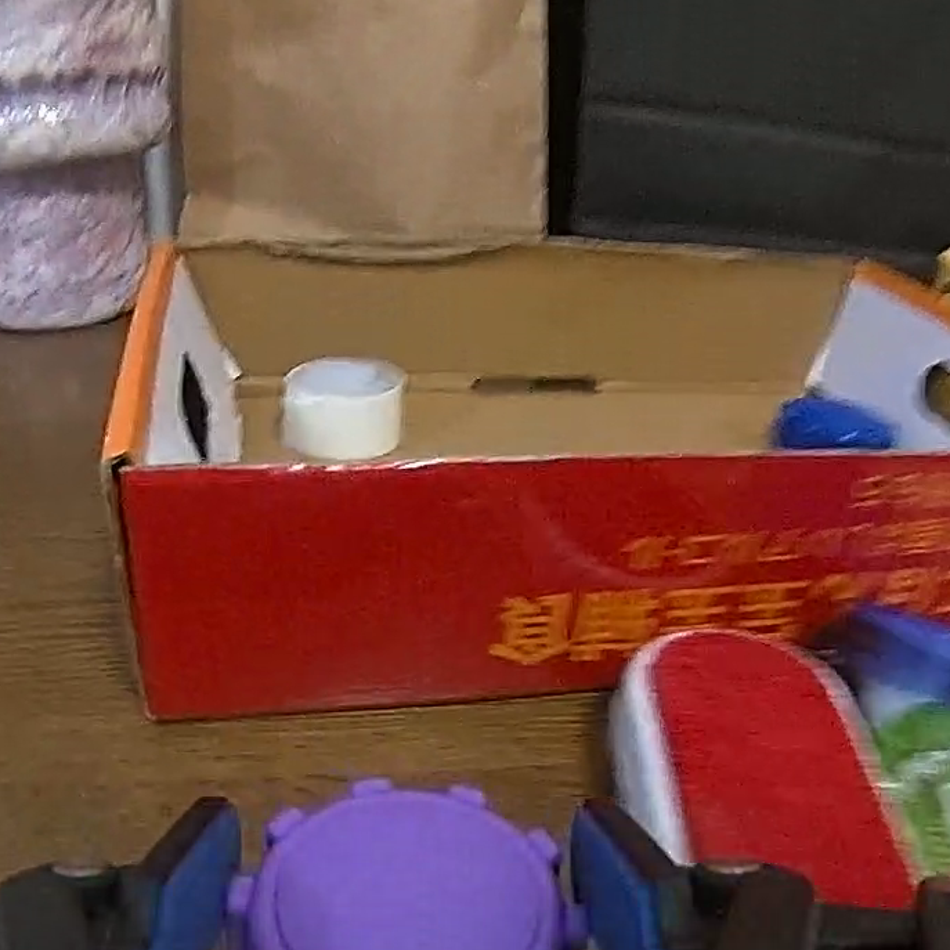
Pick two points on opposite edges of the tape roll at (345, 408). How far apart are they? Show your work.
Physical span ≈ 4.5 cm
Edge pixels: (281, 409), (403, 413)
Span in pixels = √((403 - 281)² + (413 - 409)²) = 122 px
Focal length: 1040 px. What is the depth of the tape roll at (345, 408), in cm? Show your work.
Distance from the camera = focal length × physical span / span in pixels = 1040 × 4.5 / 122 = 38.4 cm
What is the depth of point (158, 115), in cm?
50.0
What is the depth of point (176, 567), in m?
0.223
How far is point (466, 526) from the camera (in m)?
0.230
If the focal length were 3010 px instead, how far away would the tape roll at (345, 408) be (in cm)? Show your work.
Distance from the camera = focal length × physical span / span in pixels = 3010 × 4.5 / 122 = 111.0 cm
